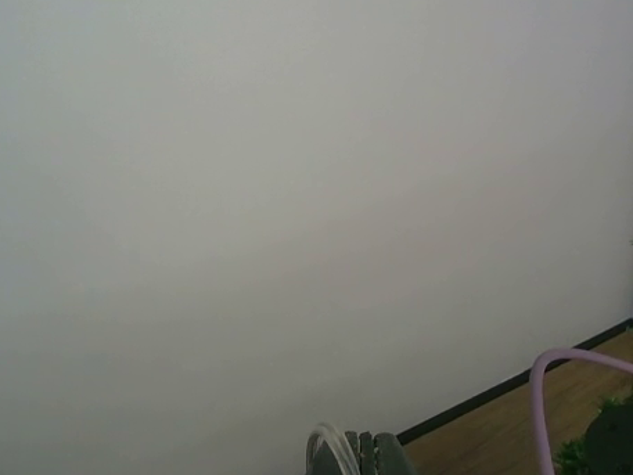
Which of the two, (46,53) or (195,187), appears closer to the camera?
(46,53)

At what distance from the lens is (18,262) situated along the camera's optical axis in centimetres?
59.3

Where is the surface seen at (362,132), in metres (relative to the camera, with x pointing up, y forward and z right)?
(0.133, 0.698, 0.059)

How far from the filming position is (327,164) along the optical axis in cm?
69.5

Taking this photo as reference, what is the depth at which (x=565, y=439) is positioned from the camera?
2.608 ft

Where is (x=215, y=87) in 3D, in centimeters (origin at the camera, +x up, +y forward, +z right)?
(16.3, 61.3, -11.0)

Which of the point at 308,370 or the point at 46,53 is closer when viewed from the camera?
the point at 46,53

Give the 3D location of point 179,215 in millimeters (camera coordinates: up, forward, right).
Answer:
(25, 643, -157)

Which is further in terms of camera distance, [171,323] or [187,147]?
[171,323]

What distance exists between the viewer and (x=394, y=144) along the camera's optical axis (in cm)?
72.3

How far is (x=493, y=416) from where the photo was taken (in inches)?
34.37

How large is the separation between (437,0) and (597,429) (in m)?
0.573

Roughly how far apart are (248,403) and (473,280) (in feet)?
1.300

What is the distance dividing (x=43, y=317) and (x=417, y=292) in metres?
0.500

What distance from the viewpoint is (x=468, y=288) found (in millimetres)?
859

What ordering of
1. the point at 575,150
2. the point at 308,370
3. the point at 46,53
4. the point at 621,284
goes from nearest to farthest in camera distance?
the point at 46,53 < the point at 308,370 < the point at 575,150 < the point at 621,284

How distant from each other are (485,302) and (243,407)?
0.425 meters

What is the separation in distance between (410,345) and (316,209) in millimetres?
291

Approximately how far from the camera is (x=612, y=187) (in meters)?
0.917

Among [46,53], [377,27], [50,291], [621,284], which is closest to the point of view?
[46,53]

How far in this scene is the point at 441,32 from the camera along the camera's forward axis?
69.6 cm

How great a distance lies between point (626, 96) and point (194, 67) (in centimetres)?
68.9

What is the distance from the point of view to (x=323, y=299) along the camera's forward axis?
0.757 meters
